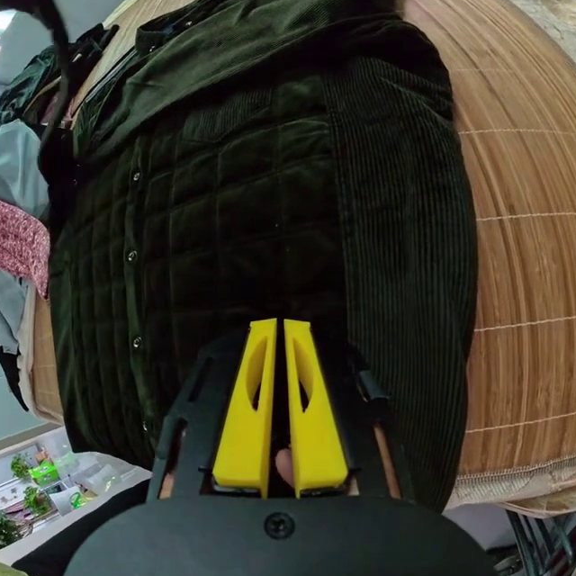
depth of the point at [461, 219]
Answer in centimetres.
Along the camera's viewing axis, the point at [461, 219] is 11.8 centimetres out.
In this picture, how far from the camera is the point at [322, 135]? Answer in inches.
The depth of the point at [322, 135] is 6.6 inches.
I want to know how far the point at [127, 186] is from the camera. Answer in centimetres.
From the lens, the point at [127, 186] is about 25.5 centimetres away.
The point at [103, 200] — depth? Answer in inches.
From where the picture was taken, the point at [103, 200] is about 11.3 inches away.
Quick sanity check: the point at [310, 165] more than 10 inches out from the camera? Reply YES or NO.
NO
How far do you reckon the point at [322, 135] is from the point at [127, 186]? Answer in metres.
Measured point to point, the point at [322, 135] and the point at [127, 186] are 0.231 metres apart.
